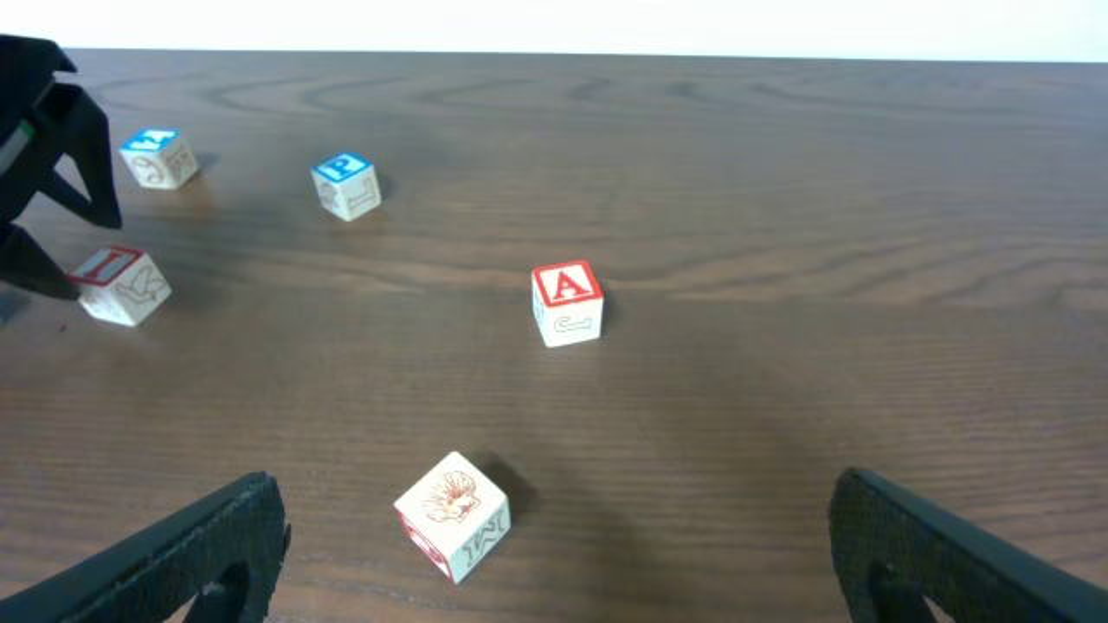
- What's the camera's distance to the block at (456, 518)? No need to be exact.
- The camera is 8 inches from the block at (456, 518).
- check: width of the cube at (116, 277) < 4 inches?
- Yes.
